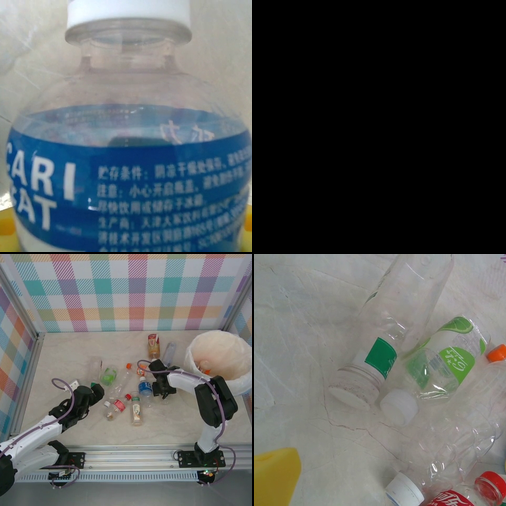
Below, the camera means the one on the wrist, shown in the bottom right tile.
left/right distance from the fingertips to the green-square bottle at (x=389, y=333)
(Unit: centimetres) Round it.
Left: 1 cm.
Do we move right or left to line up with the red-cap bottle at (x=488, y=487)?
Right.
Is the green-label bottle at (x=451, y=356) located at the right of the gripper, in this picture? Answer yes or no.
Yes.
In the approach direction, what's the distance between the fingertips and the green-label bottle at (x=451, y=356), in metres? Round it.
Around 0.13 m.
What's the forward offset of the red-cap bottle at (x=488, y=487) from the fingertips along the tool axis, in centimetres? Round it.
Around 8 cm.
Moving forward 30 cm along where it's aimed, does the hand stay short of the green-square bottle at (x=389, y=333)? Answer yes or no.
No.
